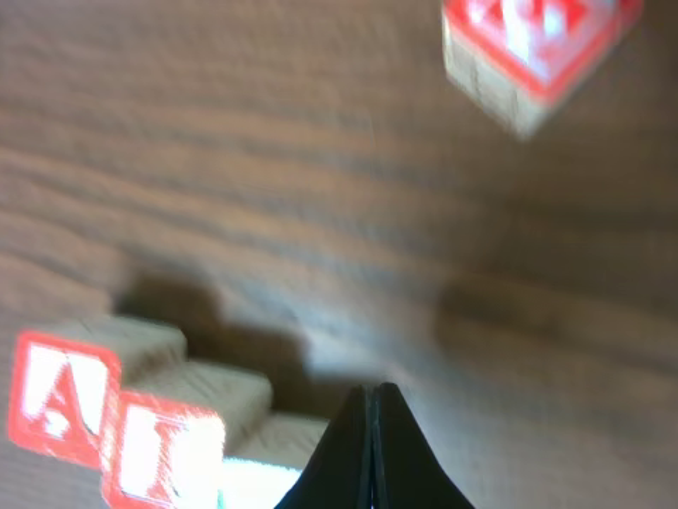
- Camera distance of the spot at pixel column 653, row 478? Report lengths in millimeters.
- Approximately 115 mm.
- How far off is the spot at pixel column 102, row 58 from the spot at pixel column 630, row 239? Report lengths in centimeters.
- Approximately 16.9 cm.
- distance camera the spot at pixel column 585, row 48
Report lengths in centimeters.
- Approximately 9.0 cm.
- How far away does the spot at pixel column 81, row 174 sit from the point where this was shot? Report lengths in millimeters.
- Approximately 155 mm.
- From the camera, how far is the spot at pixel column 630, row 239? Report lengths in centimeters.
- Approximately 11.6 cm.
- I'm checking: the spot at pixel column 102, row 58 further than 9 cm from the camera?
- Yes.
